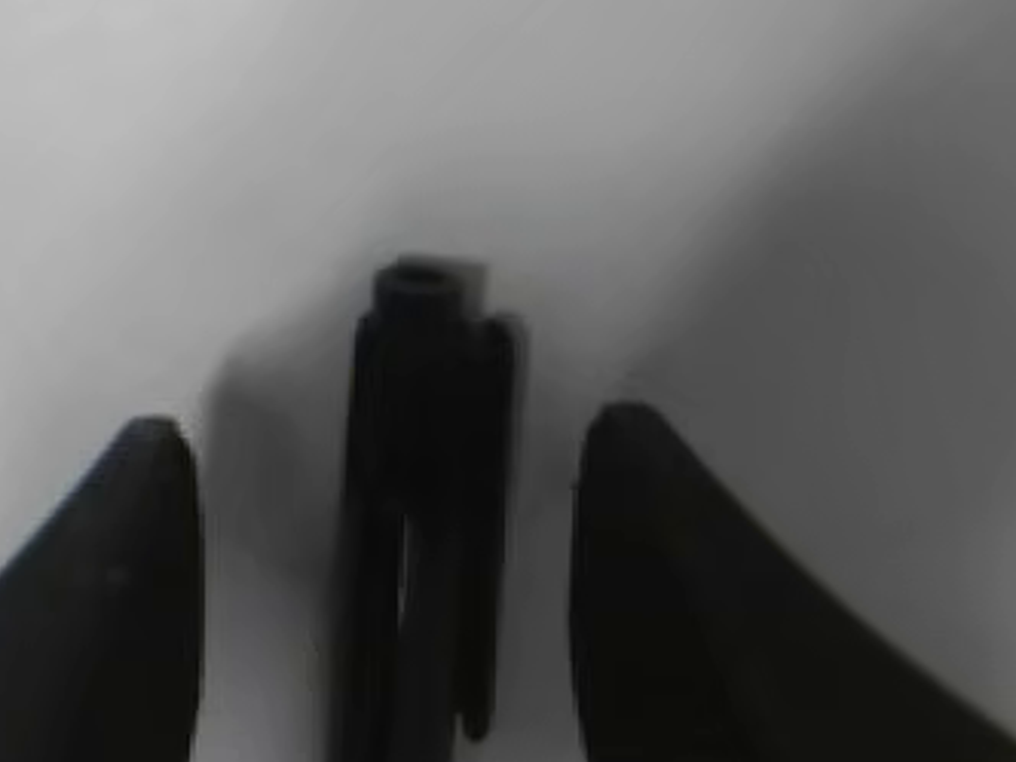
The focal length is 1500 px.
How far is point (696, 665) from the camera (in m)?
0.084
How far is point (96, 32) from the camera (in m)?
0.118
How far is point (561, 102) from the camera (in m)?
0.118
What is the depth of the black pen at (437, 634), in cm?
12.7
